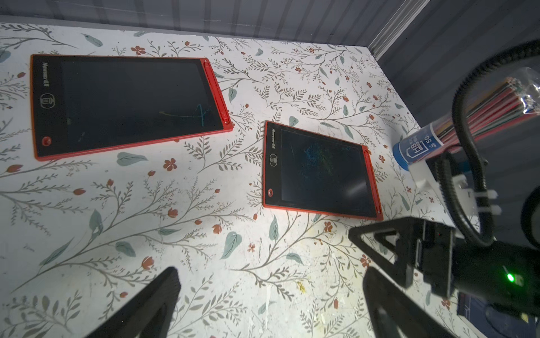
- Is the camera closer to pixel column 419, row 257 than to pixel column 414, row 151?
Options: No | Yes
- Yes
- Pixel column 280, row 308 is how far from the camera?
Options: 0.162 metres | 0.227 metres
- 0.227 metres
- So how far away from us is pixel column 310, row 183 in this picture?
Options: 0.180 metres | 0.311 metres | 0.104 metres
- 0.311 metres
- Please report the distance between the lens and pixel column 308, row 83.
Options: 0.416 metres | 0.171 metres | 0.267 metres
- 0.416 metres
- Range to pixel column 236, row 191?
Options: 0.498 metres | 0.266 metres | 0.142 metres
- 0.266 metres
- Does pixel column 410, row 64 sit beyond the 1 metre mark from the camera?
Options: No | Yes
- No
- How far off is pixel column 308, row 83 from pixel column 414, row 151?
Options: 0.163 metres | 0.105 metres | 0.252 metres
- 0.252 metres
